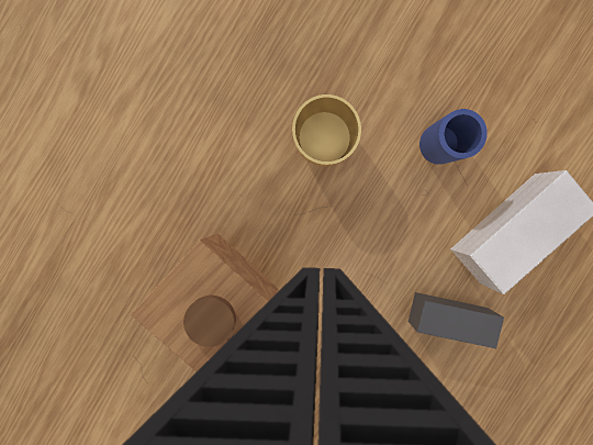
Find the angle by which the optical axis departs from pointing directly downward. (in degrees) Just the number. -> 3
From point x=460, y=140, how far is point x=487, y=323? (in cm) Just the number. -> 13.0
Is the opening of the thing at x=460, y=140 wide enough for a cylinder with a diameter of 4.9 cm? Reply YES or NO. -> NO
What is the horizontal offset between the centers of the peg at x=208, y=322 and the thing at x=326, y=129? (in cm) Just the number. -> 13.8
